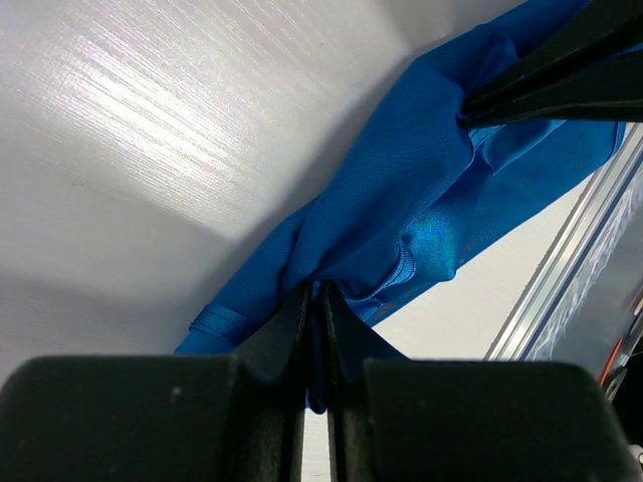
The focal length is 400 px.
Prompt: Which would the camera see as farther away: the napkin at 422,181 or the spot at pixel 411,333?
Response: The spot at pixel 411,333

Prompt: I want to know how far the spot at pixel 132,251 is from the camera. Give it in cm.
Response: 11.3 cm

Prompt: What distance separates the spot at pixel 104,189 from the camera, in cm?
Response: 10.3 cm

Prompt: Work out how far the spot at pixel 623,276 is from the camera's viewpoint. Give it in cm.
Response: 46.3 cm

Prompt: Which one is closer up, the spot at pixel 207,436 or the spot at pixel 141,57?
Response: The spot at pixel 207,436

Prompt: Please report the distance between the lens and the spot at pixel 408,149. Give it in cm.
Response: 14.3 cm

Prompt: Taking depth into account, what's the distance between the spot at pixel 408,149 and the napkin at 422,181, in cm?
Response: 1.3 cm

